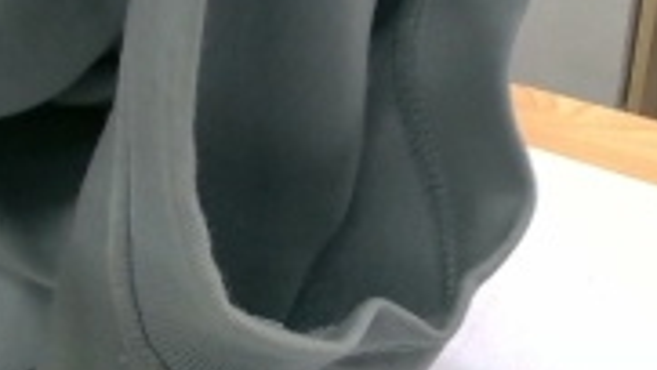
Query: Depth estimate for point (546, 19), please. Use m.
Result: About 1.435m from the camera.
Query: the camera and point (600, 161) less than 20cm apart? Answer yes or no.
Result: no
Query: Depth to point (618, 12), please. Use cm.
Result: It's 135.9cm away.
